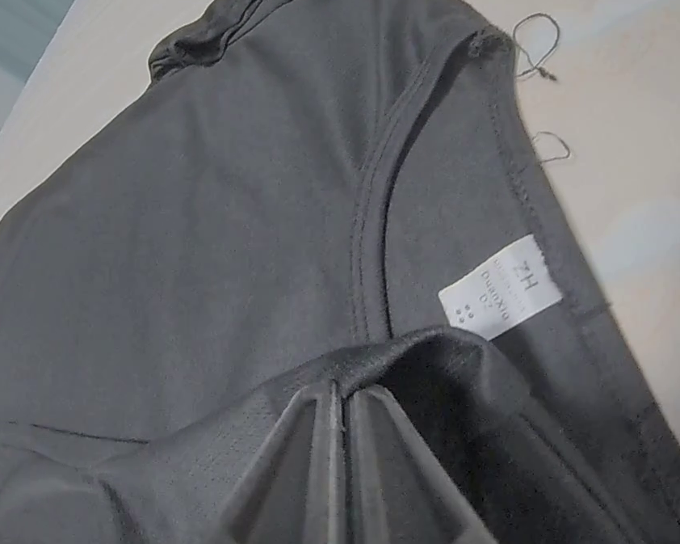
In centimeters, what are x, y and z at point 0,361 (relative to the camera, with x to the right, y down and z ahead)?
(-28.6, 9.1, 30.2)

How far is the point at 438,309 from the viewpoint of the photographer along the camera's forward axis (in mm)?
124

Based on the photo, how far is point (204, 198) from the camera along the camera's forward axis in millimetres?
203

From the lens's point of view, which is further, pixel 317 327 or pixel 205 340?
pixel 205 340

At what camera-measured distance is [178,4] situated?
0.331m

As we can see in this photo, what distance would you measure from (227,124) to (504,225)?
15.7 cm

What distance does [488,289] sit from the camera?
116 mm

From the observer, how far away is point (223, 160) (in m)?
0.203

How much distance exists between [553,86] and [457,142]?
38mm

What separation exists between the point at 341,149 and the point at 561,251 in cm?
9.1

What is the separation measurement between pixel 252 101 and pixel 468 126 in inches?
4.82

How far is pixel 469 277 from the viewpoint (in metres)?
0.121

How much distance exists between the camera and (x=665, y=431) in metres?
0.084

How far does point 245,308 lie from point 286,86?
10.8cm

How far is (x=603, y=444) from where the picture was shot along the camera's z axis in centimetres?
9.1

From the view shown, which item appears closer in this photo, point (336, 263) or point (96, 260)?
point (336, 263)

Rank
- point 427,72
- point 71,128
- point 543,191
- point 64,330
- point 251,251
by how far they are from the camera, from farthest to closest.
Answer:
point 71,128, point 64,330, point 251,251, point 427,72, point 543,191

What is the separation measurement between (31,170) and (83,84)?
5.04 inches

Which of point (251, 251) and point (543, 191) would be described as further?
point (251, 251)

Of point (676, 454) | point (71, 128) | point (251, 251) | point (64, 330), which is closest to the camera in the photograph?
point (676, 454)

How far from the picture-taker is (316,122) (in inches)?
6.75

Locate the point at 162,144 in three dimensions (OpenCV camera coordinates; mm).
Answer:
(-114, -78, 245)

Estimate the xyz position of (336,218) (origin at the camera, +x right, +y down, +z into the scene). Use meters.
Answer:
(-0.001, -0.019, 0.152)
